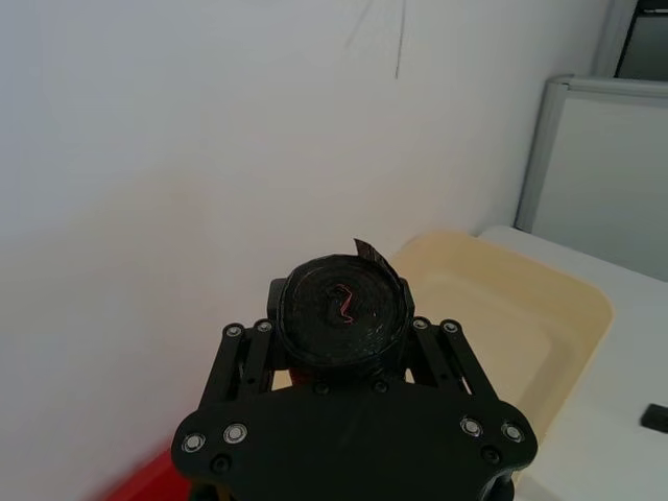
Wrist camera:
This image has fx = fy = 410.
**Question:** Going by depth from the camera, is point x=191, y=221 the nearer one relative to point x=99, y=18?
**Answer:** No.

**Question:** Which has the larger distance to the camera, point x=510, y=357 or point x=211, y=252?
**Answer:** Of point x=510, y=357 and point x=211, y=252, the one with the larger depth is point x=510, y=357.

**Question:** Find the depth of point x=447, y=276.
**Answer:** The depth of point x=447, y=276 is 61.3 centimetres.

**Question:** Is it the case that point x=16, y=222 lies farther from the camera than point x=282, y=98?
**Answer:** No.

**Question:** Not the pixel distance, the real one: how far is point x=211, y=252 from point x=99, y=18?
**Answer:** A straight line from point x=211, y=252 to point x=99, y=18 would be 17.1 centimetres long.

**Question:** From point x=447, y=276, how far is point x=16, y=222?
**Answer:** A string stretched from point x=447, y=276 to point x=16, y=222 would measure 52.0 centimetres.

